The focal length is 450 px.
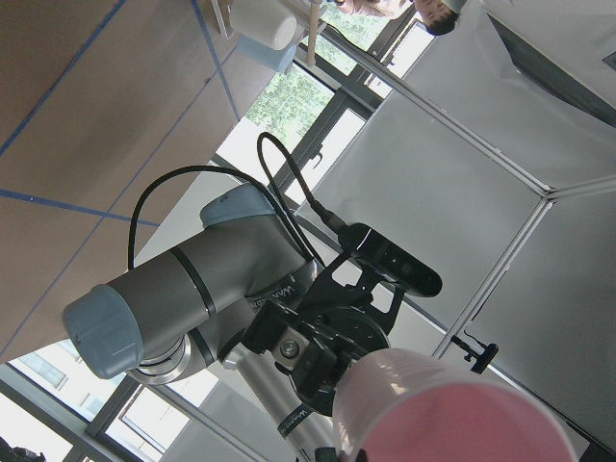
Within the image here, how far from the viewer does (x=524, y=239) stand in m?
1.390

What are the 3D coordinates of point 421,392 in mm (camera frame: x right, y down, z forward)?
(45, 63, 178)

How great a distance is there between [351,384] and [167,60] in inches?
27.73

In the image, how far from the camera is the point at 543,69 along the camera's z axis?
2.797 metres

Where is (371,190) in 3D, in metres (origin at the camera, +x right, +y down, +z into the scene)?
(0.376, -0.262, 2.693)

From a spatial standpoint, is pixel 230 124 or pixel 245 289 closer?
pixel 245 289

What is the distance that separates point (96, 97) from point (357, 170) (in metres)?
2.146

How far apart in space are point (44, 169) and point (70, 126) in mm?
76

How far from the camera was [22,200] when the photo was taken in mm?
651

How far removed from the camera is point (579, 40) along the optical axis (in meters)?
2.474

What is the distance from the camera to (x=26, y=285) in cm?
82.9

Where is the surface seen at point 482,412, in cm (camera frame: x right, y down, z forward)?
(8.0, 8.2, 20.6)

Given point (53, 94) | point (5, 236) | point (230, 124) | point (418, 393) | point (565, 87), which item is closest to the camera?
point (418, 393)

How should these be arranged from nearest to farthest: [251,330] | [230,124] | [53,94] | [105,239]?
[251,330]
[53,94]
[105,239]
[230,124]

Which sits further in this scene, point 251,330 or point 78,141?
point 78,141

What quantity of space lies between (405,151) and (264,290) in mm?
2393

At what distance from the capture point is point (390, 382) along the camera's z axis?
0.191 m

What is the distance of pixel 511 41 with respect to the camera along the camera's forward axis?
9.157 ft

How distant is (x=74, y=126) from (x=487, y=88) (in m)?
2.752

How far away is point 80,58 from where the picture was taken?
56.2 centimetres

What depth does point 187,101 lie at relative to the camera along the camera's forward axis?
0.936 m

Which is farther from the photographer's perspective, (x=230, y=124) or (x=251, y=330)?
(x=230, y=124)

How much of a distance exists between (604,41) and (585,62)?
0.727 ft
